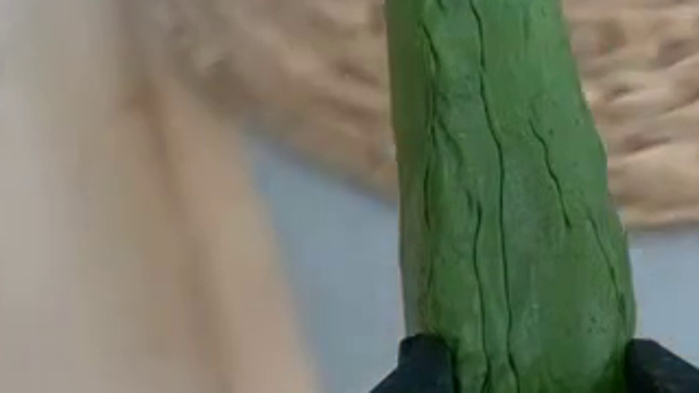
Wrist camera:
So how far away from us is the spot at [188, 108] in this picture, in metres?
0.266
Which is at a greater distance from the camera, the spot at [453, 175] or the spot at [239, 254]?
spot at [239, 254]
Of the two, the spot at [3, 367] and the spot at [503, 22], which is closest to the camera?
spot at [503, 22]
